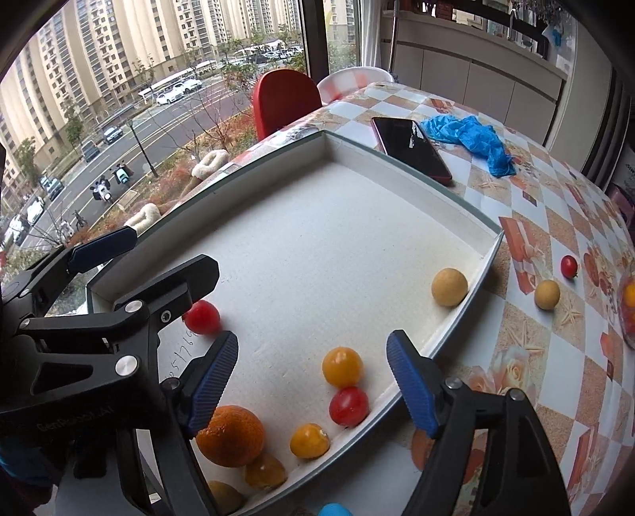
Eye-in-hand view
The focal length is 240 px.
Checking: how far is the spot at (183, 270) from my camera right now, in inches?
3.7 in
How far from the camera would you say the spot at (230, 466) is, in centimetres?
8.9 cm
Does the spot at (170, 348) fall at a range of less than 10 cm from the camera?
No
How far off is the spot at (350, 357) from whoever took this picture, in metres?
0.126 m
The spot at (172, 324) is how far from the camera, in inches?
6.3 in
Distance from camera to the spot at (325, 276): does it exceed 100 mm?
Yes
